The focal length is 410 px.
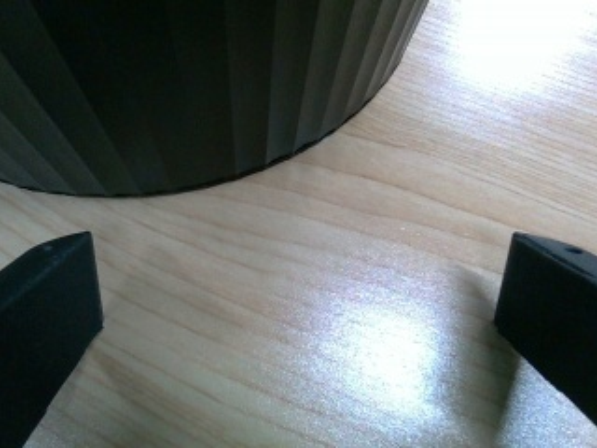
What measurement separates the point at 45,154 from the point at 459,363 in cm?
12.9

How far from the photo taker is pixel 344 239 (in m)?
0.13

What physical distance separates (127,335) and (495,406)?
105 mm

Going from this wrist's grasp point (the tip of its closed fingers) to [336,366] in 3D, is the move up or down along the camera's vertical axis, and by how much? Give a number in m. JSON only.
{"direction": "down", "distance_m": 0.034}

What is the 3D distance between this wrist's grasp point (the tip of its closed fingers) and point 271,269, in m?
0.02

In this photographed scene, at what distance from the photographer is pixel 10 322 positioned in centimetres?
5.7

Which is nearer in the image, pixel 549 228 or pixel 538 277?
pixel 538 277

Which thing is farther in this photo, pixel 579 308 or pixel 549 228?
pixel 549 228

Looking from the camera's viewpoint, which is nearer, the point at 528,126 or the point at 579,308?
the point at 579,308

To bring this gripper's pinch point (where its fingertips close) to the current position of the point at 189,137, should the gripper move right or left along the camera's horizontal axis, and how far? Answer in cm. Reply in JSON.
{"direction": "left", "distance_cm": 2.8}

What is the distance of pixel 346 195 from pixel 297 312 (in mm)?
44

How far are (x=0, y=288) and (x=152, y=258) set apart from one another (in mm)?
66

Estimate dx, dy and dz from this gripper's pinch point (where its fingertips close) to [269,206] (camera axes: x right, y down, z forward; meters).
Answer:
(-0.008, -0.012, 0.024)

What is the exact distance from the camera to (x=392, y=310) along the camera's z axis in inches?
4.90

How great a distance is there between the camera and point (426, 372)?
4.62 inches

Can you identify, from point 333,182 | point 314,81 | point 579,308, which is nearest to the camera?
point 579,308

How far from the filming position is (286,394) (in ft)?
0.37

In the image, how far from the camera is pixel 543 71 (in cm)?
16.7

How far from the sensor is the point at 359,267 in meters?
0.13

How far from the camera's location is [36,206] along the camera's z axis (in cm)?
13.2

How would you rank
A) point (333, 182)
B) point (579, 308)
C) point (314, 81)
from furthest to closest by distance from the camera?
point (333, 182) → point (314, 81) → point (579, 308)

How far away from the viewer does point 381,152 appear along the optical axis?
0.15 m

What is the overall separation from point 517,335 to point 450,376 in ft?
0.11

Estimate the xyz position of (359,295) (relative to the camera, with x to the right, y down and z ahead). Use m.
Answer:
(0.018, 0.022, 0.126)

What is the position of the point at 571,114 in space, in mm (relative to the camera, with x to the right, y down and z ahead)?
(100, -40, 158)

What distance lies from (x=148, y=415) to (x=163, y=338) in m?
0.02

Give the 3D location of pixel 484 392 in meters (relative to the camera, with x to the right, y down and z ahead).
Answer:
(0.051, 0.046, 0.116)
